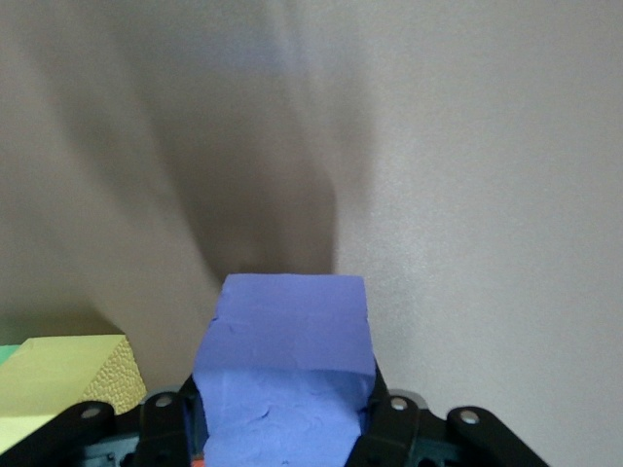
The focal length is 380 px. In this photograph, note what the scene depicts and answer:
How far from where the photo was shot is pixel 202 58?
0.541 ft

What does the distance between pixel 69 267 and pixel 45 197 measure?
4.2 cm

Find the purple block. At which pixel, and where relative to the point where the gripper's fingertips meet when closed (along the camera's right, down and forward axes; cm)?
(287, 374), offset (0.2, -2.0, -4.7)

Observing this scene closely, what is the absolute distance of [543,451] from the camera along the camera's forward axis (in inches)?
10.48

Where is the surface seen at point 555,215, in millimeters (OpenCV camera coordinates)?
(123, -11, 192)

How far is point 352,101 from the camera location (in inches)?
6.73

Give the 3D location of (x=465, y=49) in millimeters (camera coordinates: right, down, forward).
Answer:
(65, -81, 161)

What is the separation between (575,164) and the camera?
0.592 ft

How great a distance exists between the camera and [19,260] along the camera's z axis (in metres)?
0.211

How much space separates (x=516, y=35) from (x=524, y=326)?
0.157 metres

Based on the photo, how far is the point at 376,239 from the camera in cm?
20.0

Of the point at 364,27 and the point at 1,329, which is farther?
the point at 1,329

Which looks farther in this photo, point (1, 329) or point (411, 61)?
point (1, 329)

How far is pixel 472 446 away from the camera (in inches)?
3.77

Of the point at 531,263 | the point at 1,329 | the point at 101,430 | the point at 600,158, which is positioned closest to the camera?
the point at 101,430

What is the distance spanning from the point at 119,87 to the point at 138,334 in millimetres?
143

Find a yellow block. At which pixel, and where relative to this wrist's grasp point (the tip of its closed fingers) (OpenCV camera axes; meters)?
(61,383), offset (-0.124, 0.016, 0.035)

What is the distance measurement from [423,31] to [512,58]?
41mm

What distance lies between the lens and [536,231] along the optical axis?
195mm
